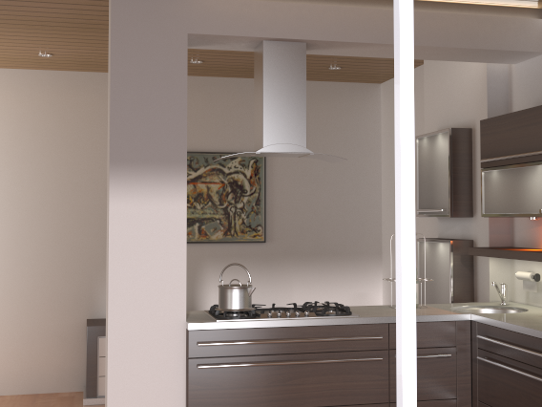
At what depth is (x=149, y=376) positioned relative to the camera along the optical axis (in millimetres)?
4438

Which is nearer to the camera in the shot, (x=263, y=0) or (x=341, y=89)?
(x=263, y=0)

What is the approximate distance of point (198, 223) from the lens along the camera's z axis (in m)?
7.44

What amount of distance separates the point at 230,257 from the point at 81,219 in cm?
132

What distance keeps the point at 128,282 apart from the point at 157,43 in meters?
1.26

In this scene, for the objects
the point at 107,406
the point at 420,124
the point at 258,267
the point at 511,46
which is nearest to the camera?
the point at 107,406

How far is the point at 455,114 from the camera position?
19.3ft

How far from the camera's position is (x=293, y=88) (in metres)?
4.70

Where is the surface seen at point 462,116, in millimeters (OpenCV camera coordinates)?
(1324, -604, 5789)

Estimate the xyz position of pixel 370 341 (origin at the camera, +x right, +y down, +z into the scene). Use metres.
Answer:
(0.54, 0.75, 4.61)

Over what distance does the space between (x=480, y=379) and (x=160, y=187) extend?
2.03 m

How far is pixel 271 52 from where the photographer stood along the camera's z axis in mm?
4683

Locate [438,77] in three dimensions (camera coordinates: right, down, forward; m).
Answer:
(1.24, -0.93, 6.18)

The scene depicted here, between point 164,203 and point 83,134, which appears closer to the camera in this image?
point 164,203

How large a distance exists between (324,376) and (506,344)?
970mm

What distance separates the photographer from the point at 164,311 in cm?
446

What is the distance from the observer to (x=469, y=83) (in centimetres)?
567

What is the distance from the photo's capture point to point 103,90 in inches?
288

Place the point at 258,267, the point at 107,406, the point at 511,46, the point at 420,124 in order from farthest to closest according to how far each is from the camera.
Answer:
1. the point at 258,267
2. the point at 420,124
3. the point at 511,46
4. the point at 107,406

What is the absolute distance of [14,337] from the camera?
7120 mm

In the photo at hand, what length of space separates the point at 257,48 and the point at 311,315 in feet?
5.06

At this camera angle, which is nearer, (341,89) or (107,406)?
(107,406)

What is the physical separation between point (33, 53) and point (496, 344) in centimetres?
409
